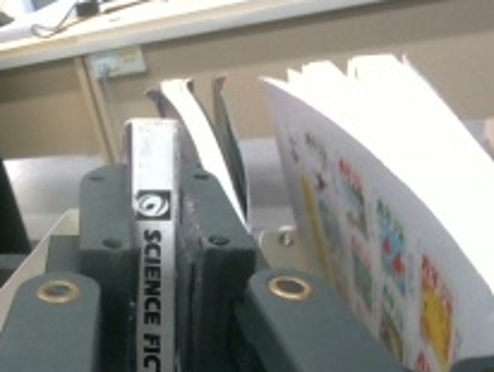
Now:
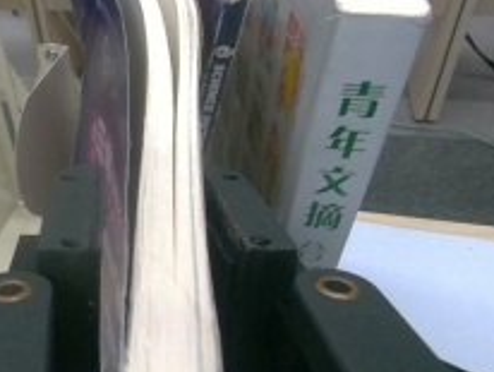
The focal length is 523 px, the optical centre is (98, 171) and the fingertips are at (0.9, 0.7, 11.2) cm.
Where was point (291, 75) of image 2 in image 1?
[437, 318]
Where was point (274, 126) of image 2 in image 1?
[422, 357]
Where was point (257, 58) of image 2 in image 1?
[382, 271]
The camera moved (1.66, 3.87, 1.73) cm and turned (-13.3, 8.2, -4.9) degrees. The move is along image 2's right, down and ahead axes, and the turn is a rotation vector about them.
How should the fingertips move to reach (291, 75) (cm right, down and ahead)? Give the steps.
Match in image 1: (437, 318)
Lens distortion: small
Without the rotation = (437, 318) rotated by (13.3, -8.2, 4.9) degrees = (321, 209)
Shift in y = 209 - 75 = 134 px
Pixels from centre = 209 - 171 = 38 px
Depth = (focal length · move down - pixels from centre · move ahead) / shift = (523 · 3.87 - 38 · 1.73) / 134 = (2024.01 - 65.74) / 134 = 1958.27 / 134 = 14.6 cm
Right of the camera = (x - centre x) · depth / focal length = (291 - 98) · 14.6 / 523 = 5.4 cm
Down from the camera = (y - centre y) · depth / focal length = (75 - 171) · 14.6 / 523 = -2.7 cm
Offset = (right, down, depth) - fingertips = (5.4, -2.7, 14.6) - (0.9, 0.7, 11.2) = (4.5, -3.4, 3.4) cm
Would the fingertips close on that exact spot? no
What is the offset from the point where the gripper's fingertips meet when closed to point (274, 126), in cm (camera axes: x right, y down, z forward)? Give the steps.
Match in image 1: (422, 357)
Lens distortion: small
Without the rotation = (422, 357) rotated by (13.3, -8.2, 4.9) degrees = (302, 241)
Shift in y = 241 - 126 = 115 px
Pixels from centre = 241 - 171 = 70 px
Depth = (focal length · move down - pixels from centre · move ahead) / shift = (523 · 3.87 - 70 · 1.73) / 115 = (2024.01 - 121.1) / 115 = 1902.91 / 115 = 16.5 cm
Right of the camera = (x - centre x) · depth / focal length = (274 - 98) · 16.5 / 523 = 5.6 cm
Down from the camera = (y - centre y) · depth / focal length = (126 - 171) · 16.5 / 523 = -1.4 cm
Offset = (right, down, depth) - fingertips = (5.6, -1.4, 16.5) - (0.9, 0.7, 11.2) = (4.7, -2.1, 5.3) cm
Would the fingertips close on that exact spot? no
